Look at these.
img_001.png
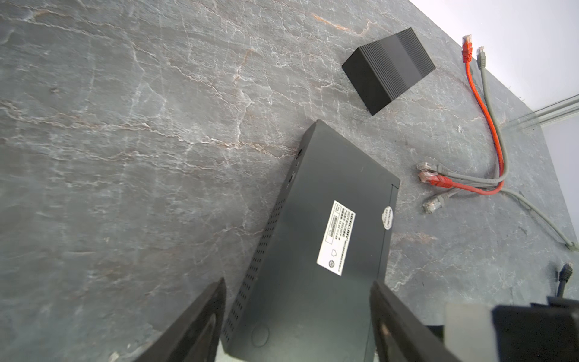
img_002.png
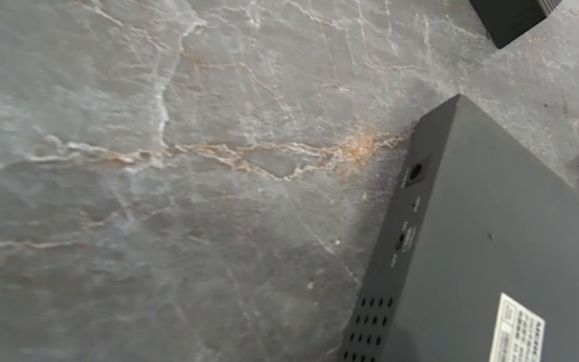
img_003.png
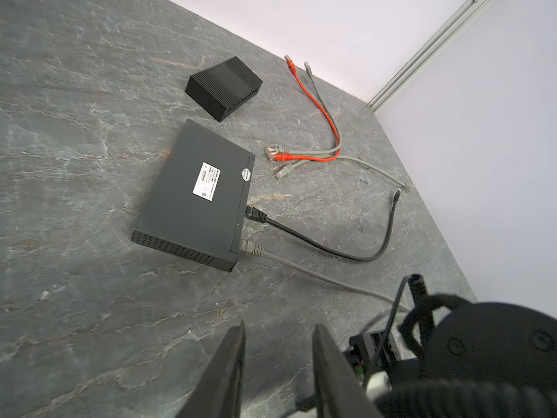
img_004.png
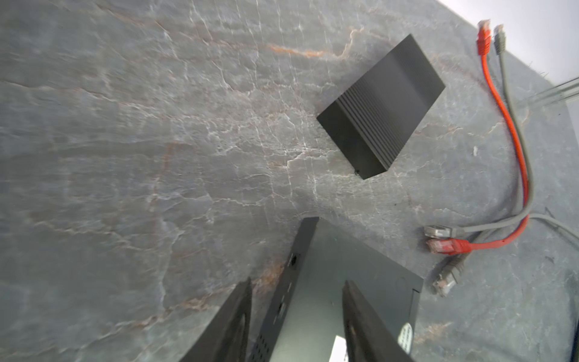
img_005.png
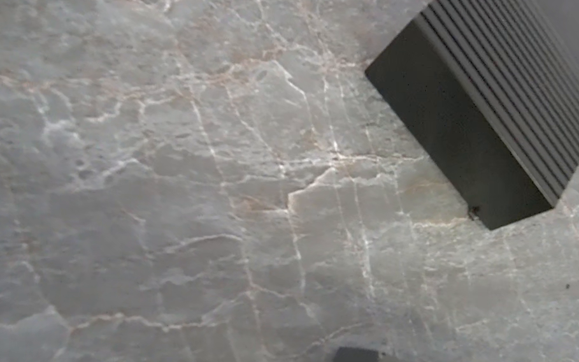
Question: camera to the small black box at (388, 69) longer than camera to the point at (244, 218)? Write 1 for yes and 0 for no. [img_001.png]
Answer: 1

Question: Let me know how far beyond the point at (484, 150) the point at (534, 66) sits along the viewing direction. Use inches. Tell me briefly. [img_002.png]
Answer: 2.9 in more distance.

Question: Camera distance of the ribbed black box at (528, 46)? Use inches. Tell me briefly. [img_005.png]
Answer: Around 5.1 in.

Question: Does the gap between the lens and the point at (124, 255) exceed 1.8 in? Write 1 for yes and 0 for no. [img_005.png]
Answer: 1

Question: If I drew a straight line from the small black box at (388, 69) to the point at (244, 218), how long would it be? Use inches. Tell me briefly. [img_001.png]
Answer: Somewhere around 8.7 in.

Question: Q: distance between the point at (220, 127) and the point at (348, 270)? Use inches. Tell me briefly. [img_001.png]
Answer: Somewhere around 5.5 in.

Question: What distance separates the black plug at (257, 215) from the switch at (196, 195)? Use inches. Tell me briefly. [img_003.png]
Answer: Looks like 3.1 in.

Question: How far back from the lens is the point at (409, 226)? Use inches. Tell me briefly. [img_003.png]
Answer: About 22.0 in from the camera.

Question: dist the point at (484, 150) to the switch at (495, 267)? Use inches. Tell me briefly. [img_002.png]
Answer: About 1.4 in, straight-line.

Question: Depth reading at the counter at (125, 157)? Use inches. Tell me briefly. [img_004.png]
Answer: About 4.6 in from the camera.

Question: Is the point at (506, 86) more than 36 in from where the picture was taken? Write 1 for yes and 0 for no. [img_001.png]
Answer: 0

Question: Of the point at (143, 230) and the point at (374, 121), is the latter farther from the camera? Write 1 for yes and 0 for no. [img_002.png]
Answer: 1

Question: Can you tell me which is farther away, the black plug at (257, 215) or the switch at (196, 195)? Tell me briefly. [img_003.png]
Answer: The black plug.

